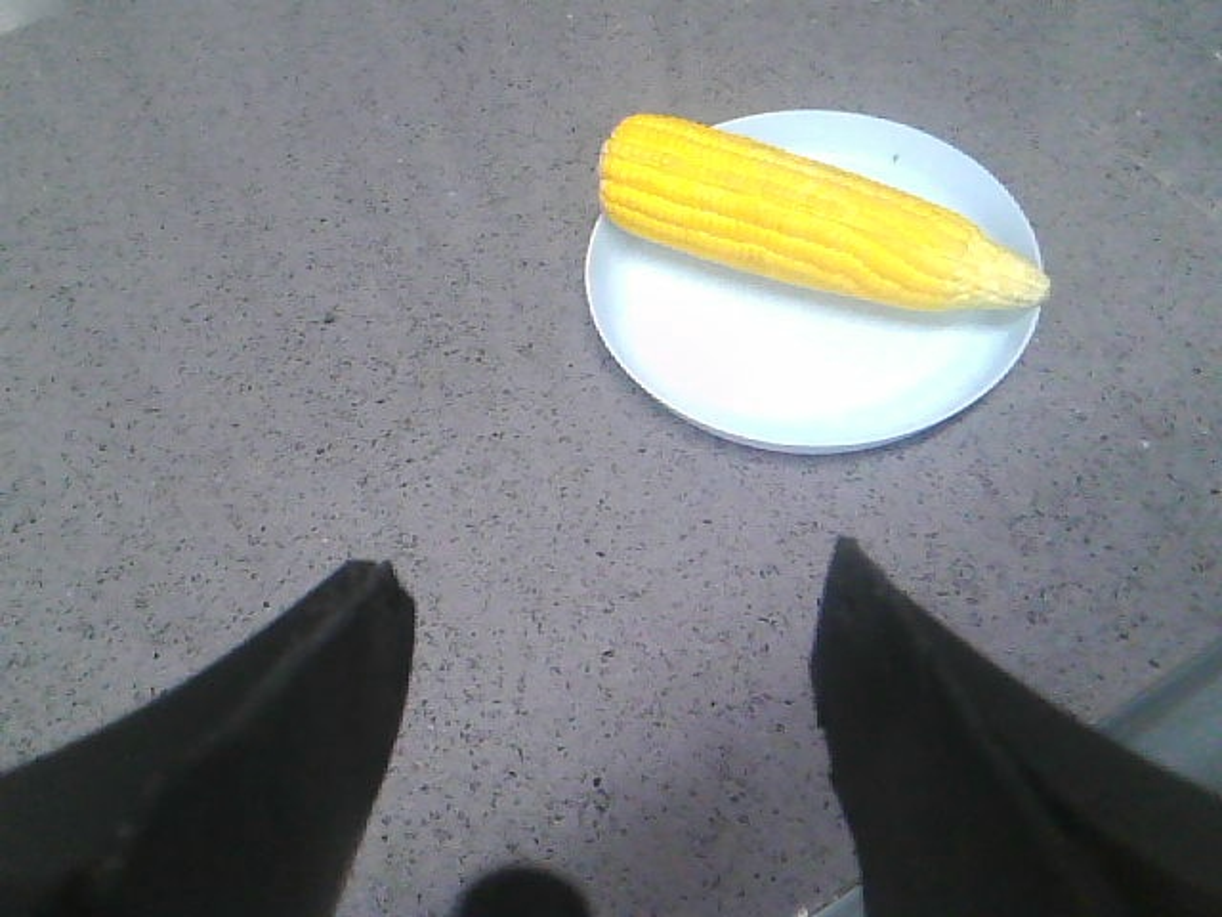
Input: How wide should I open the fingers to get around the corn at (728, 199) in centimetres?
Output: 4.7
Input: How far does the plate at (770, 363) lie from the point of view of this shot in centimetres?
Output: 38.0
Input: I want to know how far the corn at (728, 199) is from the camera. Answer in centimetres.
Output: 36.8
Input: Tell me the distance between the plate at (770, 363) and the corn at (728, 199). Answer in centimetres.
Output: 6.7
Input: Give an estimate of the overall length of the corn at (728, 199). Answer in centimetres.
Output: 18.0
